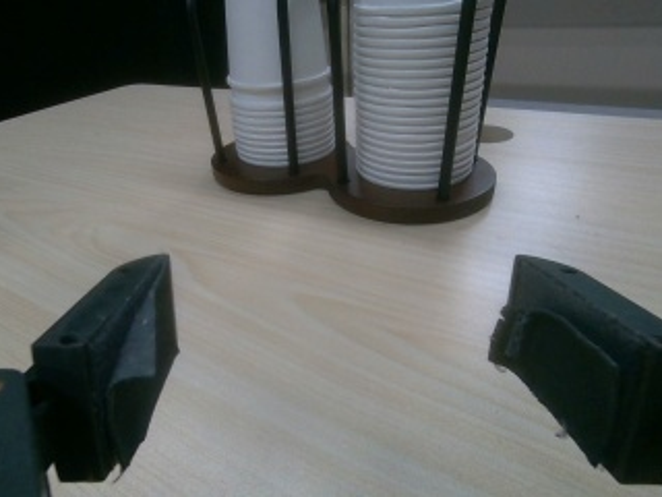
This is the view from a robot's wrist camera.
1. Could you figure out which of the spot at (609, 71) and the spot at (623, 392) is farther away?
The spot at (609, 71) is the more distant one.
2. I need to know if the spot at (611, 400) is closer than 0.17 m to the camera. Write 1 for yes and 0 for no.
1
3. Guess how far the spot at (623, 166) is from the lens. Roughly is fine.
It's roughly 0.32 m from the lens.
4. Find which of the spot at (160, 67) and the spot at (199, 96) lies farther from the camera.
The spot at (160, 67) is further.
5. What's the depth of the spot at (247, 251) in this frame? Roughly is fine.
Estimated at 0.25 m.
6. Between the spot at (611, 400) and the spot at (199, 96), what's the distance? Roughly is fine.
My estimate is 0.58 m.
